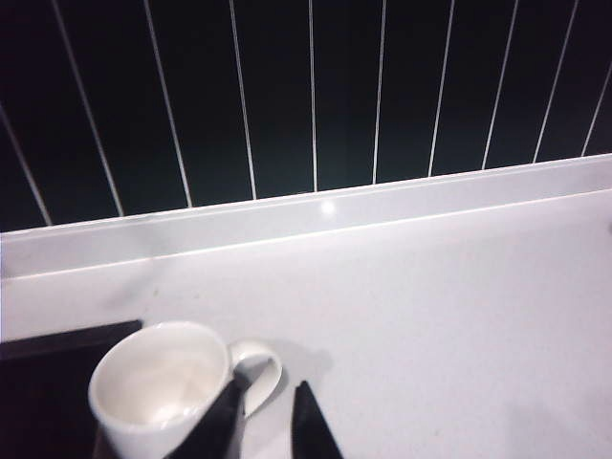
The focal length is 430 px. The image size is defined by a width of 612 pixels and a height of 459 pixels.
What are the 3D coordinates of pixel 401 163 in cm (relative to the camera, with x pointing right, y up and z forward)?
(11.3, 8.2, 54.7)

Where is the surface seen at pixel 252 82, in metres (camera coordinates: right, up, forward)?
(-0.061, 0.151, 0.452)

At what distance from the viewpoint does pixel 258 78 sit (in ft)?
1.480

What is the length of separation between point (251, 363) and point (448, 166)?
13.90 inches

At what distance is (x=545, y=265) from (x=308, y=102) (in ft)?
1.081

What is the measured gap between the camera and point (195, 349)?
315mm

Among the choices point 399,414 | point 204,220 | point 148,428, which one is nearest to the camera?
point 148,428

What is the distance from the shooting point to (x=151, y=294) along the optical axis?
481mm

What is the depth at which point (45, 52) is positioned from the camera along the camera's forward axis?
0.398 metres

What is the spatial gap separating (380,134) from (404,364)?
266 mm

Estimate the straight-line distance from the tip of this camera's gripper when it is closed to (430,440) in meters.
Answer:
0.287

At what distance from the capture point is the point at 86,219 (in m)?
0.499

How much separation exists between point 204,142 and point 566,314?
1.368ft

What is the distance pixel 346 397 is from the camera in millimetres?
367

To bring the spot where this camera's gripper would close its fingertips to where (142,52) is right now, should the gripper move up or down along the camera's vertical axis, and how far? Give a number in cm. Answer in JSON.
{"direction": "up", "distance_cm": 20.4}

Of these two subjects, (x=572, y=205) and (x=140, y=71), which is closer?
(x=140, y=71)

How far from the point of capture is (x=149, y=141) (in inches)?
18.24

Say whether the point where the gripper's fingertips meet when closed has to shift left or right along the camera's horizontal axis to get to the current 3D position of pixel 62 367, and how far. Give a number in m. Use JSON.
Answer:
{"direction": "left", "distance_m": 0.220}

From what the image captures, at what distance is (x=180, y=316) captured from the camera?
0.451 metres

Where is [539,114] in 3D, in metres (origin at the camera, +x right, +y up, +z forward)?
(0.288, 0.144, 0.552)

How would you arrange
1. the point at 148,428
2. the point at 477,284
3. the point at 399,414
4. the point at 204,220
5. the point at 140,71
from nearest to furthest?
the point at 148,428 < the point at 399,414 < the point at 140,71 < the point at 477,284 < the point at 204,220

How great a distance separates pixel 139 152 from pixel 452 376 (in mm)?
383

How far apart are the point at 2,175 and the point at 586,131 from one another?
0.705m

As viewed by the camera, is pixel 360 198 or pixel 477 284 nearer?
pixel 477 284

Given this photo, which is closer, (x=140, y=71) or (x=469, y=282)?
(x=140, y=71)

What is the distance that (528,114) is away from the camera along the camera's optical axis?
54.8 cm

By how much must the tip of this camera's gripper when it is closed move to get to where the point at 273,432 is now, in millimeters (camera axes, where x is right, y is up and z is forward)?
(-21, -124, 247)
